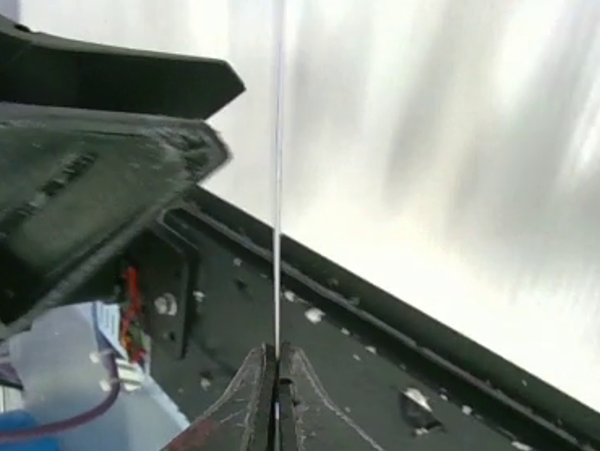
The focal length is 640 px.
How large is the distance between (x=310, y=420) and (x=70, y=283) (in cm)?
10.5

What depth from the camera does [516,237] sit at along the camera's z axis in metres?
0.199

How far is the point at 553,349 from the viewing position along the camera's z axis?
191 millimetres

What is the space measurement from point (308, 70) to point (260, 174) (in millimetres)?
58

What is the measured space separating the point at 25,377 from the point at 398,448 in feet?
1.801

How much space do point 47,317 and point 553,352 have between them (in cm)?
51.1

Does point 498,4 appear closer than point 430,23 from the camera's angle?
Yes

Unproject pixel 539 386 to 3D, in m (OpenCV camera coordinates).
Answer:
(0.076, 0.051, 0.198)

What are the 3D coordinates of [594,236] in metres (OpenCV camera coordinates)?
(0.083, 0.003, 0.179)

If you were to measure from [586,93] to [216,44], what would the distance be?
19.7cm

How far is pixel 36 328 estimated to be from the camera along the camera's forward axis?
2.046 feet

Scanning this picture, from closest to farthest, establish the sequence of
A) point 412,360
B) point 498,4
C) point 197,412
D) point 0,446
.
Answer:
point 498,4 < point 412,360 < point 197,412 < point 0,446

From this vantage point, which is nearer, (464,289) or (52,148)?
(52,148)

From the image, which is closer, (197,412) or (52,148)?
(52,148)

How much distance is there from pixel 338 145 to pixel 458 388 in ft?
0.348

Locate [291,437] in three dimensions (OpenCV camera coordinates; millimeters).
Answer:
(-1, 31, 90)

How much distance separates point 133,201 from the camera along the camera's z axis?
0.568 feet

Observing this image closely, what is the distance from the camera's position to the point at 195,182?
17.3 centimetres

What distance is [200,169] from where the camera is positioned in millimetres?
171

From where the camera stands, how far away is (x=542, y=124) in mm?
189

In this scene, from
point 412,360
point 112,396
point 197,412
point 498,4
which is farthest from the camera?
point 112,396

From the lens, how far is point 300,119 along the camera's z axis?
0.278 metres

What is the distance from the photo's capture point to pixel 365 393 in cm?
25.6
